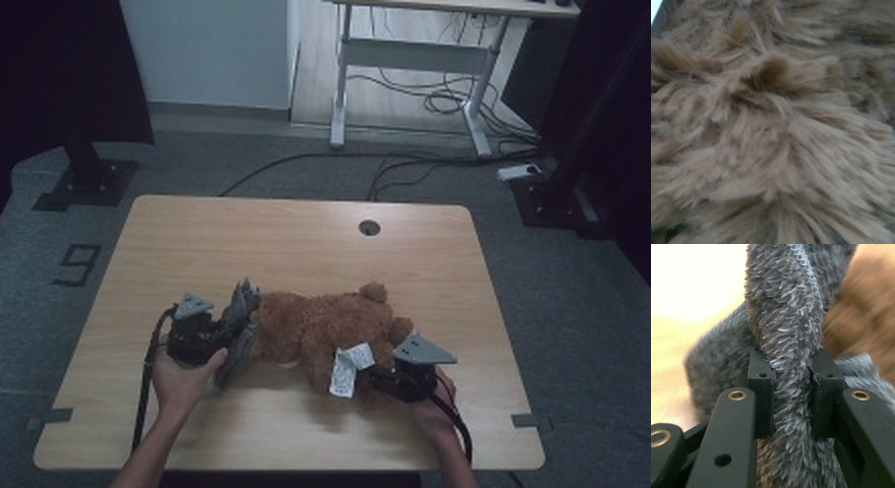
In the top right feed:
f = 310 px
A string stretched from the surface at (734, 4) to the surface at (751, 210) would measure 2 in.
Measured from the camera, the surface at (754, 4) is 3 in away.
The distance from the camera to the surface at (819, 35) is 3 in.
Between the surface at (704, 190) and the surface at (835, 195), the distance is 1 in.
The distance between the lens and the surface at (734, 4) is 3 in.
The surface at (873, 144) lies at roughly 3 in from the camera.
